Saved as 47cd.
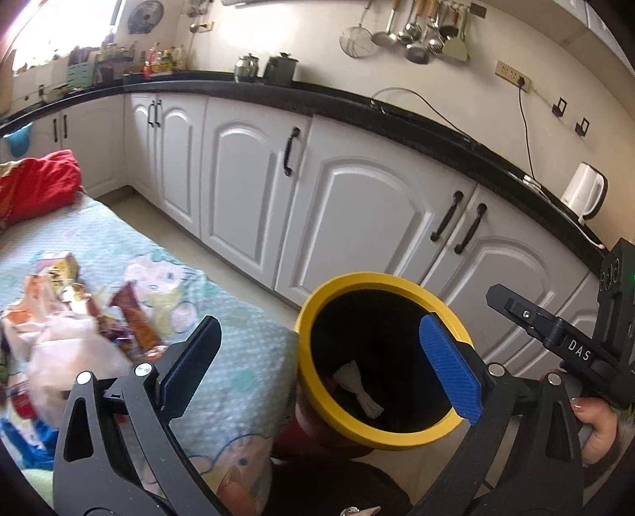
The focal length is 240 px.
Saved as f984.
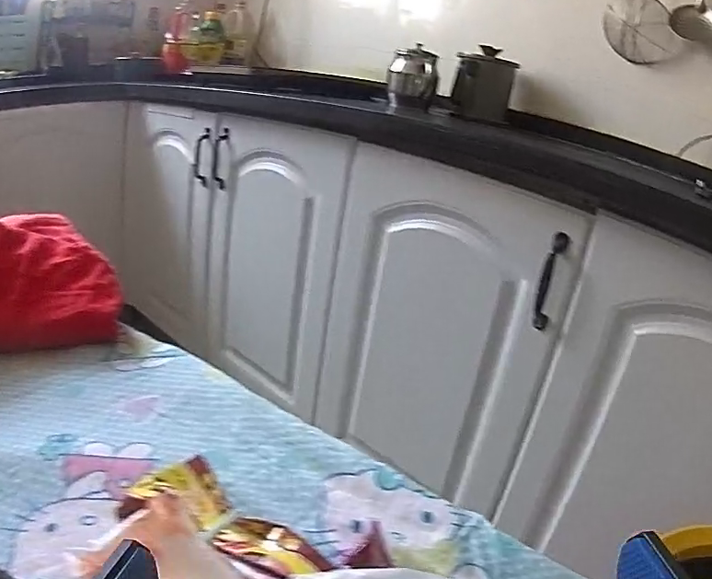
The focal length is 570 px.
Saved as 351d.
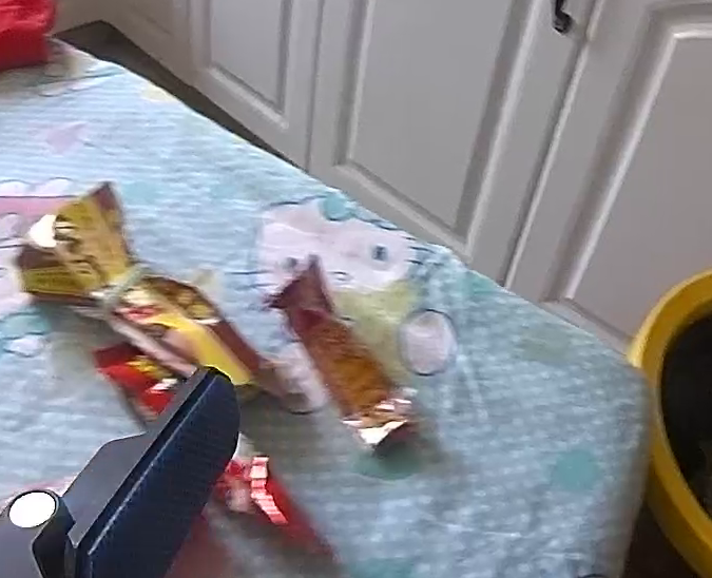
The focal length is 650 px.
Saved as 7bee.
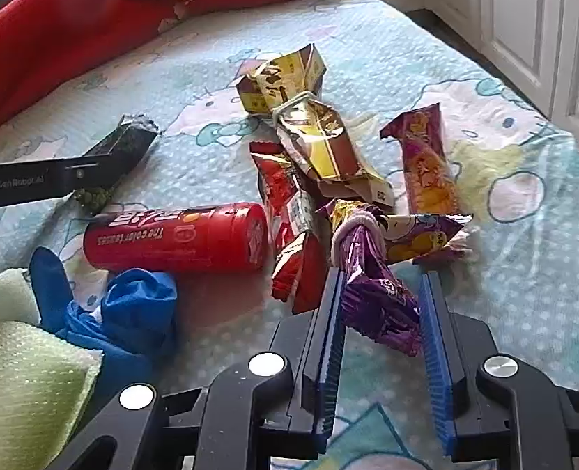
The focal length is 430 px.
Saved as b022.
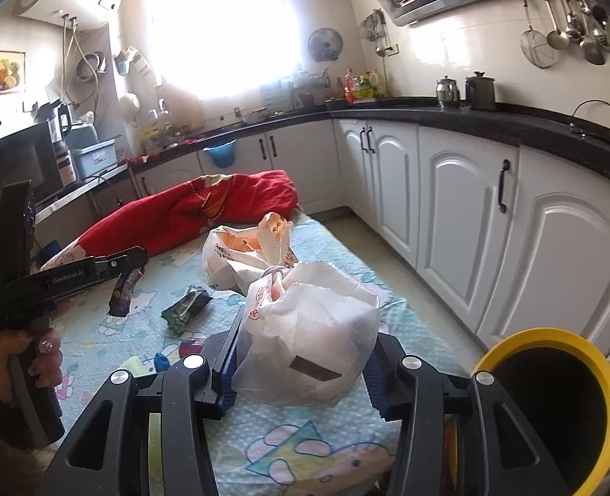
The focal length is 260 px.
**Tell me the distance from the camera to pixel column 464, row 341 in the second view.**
~790 mm.

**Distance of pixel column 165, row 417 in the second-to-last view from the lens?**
~76 mm.

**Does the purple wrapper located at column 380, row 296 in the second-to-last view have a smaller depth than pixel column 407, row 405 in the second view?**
Yep.

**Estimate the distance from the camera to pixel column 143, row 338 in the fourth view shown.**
~162 mm.

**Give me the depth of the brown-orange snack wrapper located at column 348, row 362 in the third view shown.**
~253 mm.

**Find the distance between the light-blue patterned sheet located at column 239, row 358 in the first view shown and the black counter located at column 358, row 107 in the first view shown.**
~483 mm.

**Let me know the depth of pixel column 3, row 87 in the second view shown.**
~1316 mm.

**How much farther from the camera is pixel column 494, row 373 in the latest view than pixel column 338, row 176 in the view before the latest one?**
40 mm.

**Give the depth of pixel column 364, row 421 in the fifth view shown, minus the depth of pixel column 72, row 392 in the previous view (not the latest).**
41 mm.

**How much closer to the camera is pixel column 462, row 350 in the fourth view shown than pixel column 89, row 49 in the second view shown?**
1535 mm.

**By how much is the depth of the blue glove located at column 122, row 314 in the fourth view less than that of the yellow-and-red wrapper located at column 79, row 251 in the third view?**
96 mm.

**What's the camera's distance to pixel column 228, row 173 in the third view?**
~341 mm.

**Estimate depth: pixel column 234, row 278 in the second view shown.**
~1172 mm.

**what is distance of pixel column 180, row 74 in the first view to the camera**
~708 mm.

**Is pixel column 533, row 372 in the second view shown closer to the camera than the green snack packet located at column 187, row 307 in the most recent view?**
Nope.

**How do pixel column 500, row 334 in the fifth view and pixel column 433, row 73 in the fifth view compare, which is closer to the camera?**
Pixel column 500, row 334 in the fifth view.

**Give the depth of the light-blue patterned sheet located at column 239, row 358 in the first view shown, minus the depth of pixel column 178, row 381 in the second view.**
-209 mm.

